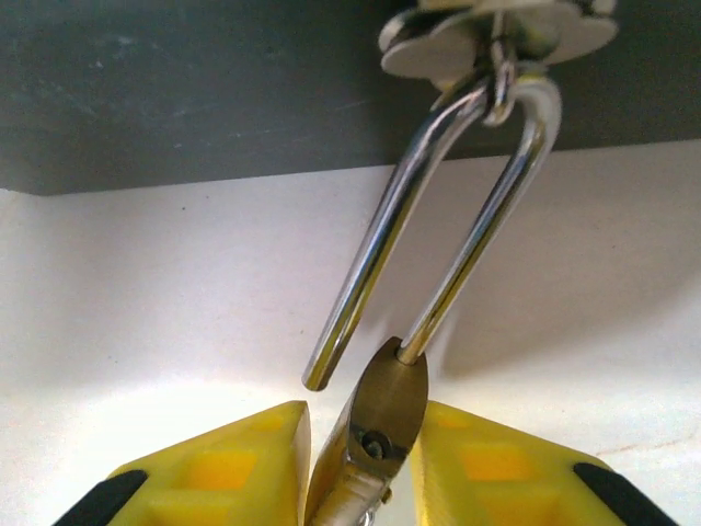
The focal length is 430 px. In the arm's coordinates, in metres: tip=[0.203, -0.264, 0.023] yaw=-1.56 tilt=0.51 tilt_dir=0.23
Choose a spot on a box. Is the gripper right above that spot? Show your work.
Box: at (219, 88)
Spot straight below the gripper: (358, 422)
Error right in the picture ~ -0.013 m
Error up in the picture ~ 0.057 m
Picture right, in the arm's axes = (cos(yaw), sin(yaw)) = (cos(-1.56), sin(-1.56)) = (0.011, -1.000)
Picture up, in the arm's axes = (-sin(yaw), cos(yaw)) = (1.000, 0.011)
Move = error right * picture right + error up * picture up = -0.013 * (0.011, -1.000) + 0.057 * (1.000, 0.011) = (0.057, 0.014) m
Goal = tip + move = (0.203, -0.264) + (0.057, 0.014) = (0.260, -0.250) m
Length of the move = sqrt(0.057**2 + 0.014**2) = 0.059 m
Lined up (within 0.02 m)? 0.059 >= 0.02, so no
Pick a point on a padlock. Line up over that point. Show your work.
Padlock: at (388, 390)
Spot straight below the gripper: (358, 422)
Error right in the picture ~ 0.007 m
Error up in the picture ~ 0.011 m
Picture right, in the arm's axes = (cos(yaw), sin(yaw)) = (cos(-1.56), sin(-1.56)) = (0.011, -1.000)
Picture up, in the arm's axes = (-sin(yaw), cos(yaw)) = (1.000, 0.011)
Move = error right * picture right + error up * picture up = 0.007 * (0.011, -1.000) + 0.011 * (1.000, 0.011) = (0.011, -0.007) m
Goal = tip + move = (0.203, -0.264) + (0.011, -0.007) = (0.214, -0.271) m
Length of the move = sqrt(0.011**2 + (-0.007)**2) = 0.013 m
Lined up already (within 0.02 m)? 0.013 < 0.02, so yes
